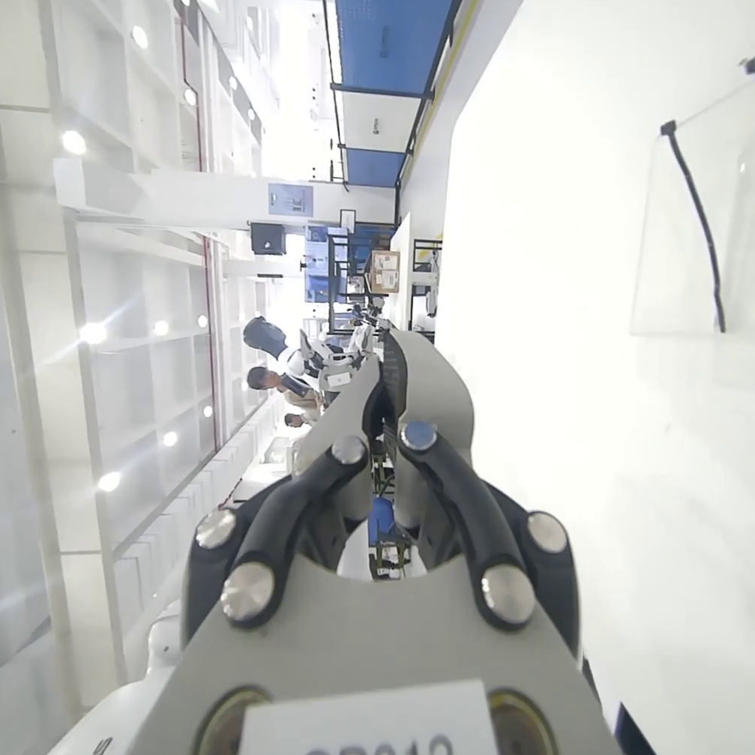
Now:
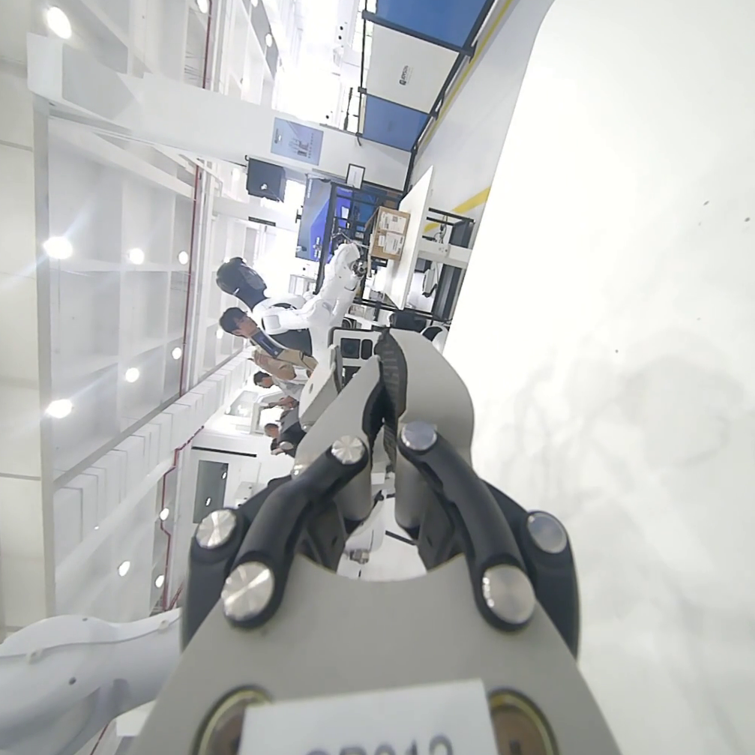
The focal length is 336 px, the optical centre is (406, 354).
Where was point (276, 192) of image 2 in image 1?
[278, 247]
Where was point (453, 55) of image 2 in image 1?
[417, 101]
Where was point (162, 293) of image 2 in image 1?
[187, 357]
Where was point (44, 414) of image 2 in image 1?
[97, 488]
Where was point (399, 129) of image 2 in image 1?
[380, 170]
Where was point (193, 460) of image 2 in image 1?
hidden
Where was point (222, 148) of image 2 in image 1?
[225, 219]
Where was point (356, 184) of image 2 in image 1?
[350, 226]
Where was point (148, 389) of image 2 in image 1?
[187, 450]
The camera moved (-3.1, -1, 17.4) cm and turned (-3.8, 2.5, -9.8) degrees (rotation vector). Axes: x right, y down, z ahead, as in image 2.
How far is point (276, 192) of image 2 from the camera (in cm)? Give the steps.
Match in image 1: (278, 247)
Lens distortion: small
Without the rotation = (278, 247) rotated by (3.8, -2.5, 9.8) degrees = (280, 197)
Parallax in y = 197 - 192 = 5 px, too small to triangulate
Estimated depth ≈ 371.9 cm
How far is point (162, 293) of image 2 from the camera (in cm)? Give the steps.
Match in image 1: (187, 357)
Lens distortion: small
Without the rotation = (187, 357) rotated by (3.8, -2.5, 9.8) degrees = (169, 295)
Parallax in x = 169 - 162 = 7 px, too small to triangulate
Estimated depth ≈ 444.2 cm
